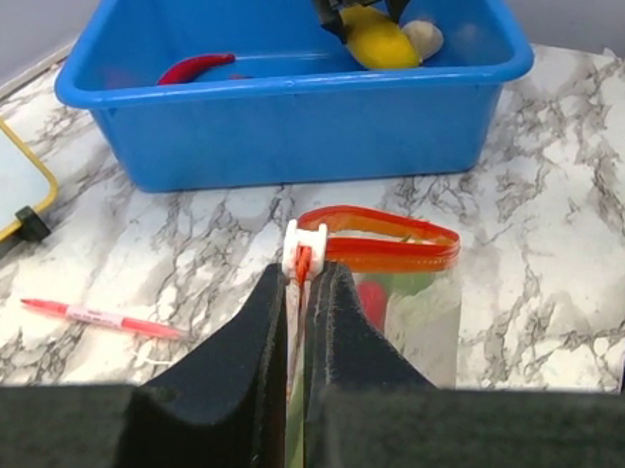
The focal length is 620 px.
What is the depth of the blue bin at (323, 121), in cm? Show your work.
Real size ~ 38.5 cm
Edges: (58, 80), (530, 49)
Apparent size = sqrt((530 - 58)**2 + (80 - 49)**2) = 473 px
Distance from the camera = focal length * real size / apparent size = 620 * 38.5 / 473 = 50.5 cm
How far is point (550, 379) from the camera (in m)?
0.417
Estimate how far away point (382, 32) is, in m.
0.659
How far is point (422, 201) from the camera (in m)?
0.558
